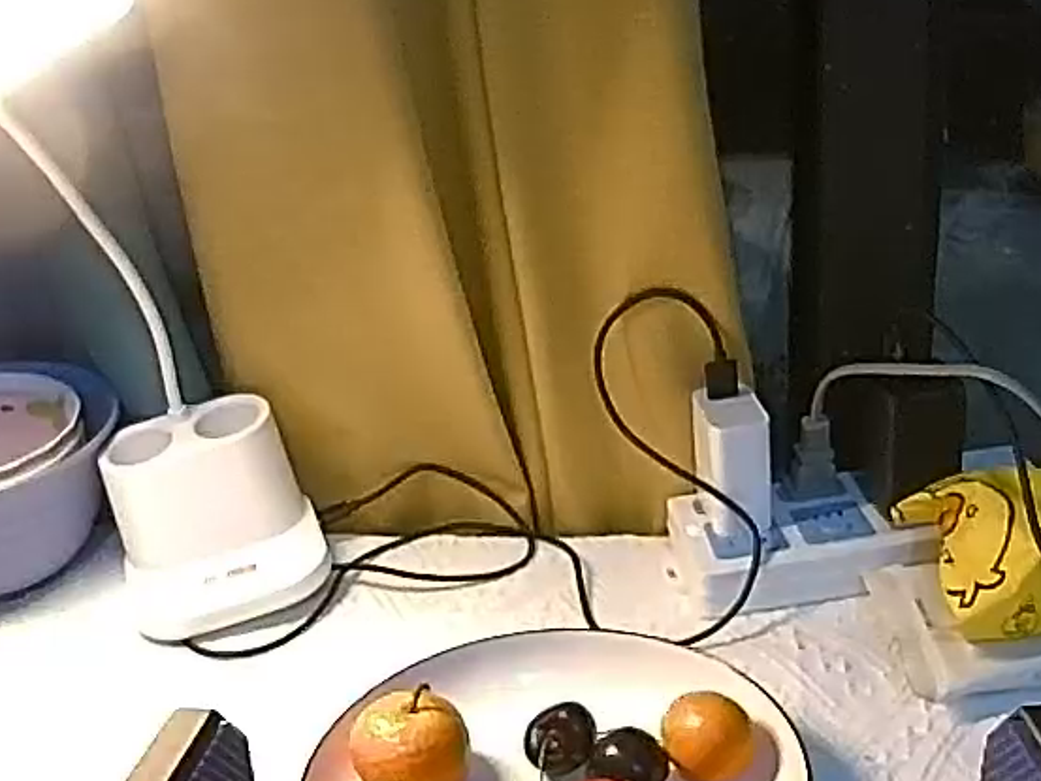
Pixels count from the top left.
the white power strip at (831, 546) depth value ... 51.6 cm
